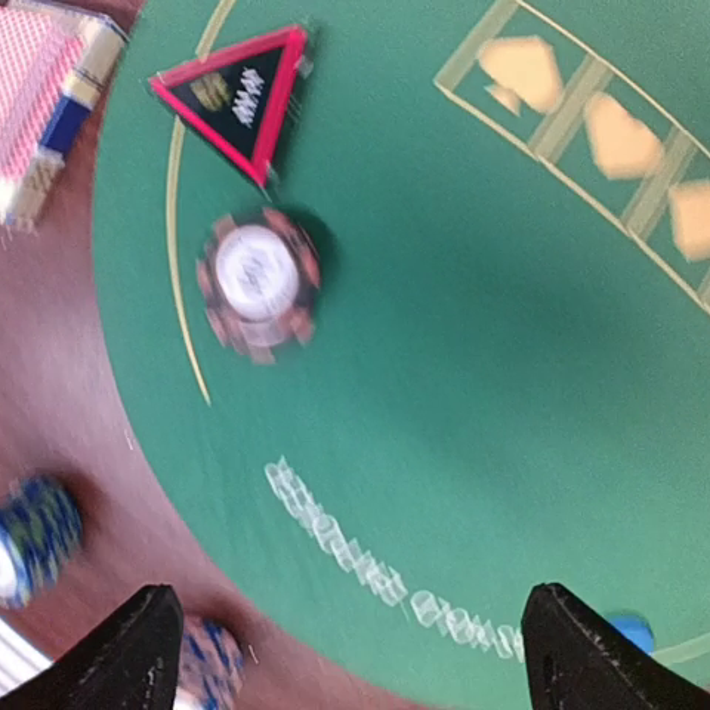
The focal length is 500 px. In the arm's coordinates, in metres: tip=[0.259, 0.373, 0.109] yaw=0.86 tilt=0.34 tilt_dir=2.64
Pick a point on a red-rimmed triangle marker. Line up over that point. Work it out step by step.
Red-rimmed triangle marker: pixel (230, 95)
Where the gripper would land: (370, 479)
Gap right in the picture: about -0.046 m
Gap up in the picture: about 0.140 m
Picture right, in the arm's axes = (cos(yaw), sin(yaw)) = (cos(0.86), sin(0.86)) = (0.652, 0.758)
Picture up, in the arm's axes = (-sin(yaw), cos(yaw)) = (-0.758, 0.652)
Move = gap right * picture right + gap up * picture up = -0.046 * (0.652, 0.758) + 0.140 * (-0.758, 0.652) = (-0.136, 0.056) m
Target = tip + move = (0.259, 0.373) + (-0.136, 0.056) = (0.123, 0.429) m
Length of the move = sqrt((-0.136)^2 + 0.056^2) = 0.147 m
Lined up to begin with (within 0.02 m)? 0.147 >= 0.02, so no
